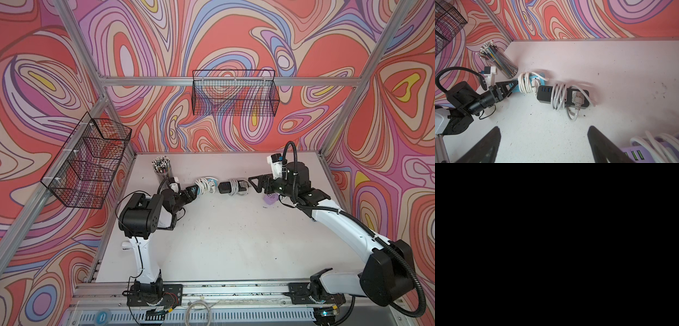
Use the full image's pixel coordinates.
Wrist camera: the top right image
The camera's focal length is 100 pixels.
Question: How far forward of the tool tip is the purple strip located at (648, 153), along the tool axis? Tell me briefly.
Answer: Still 3.3 centimetres.

Question: What's the approach distance from the fingertips to the black strip located at (544, 94)? Tell me briefly.
Answer: Approx. 19.4 centimetres.

Question: Determine the lateral and vertical displacement of the end effector required to align it with the purple strip located at (648, 153) in the gripper's frame. Tell me briefly.
Answer: Roughly 18.2 centimetres to the right and 9.7 centimetres down.

Question: how far left-right is the black strip located at (544, 94) relative to the hand
Tell me briefly.
Answer: About 0.2 centimetres to the right.

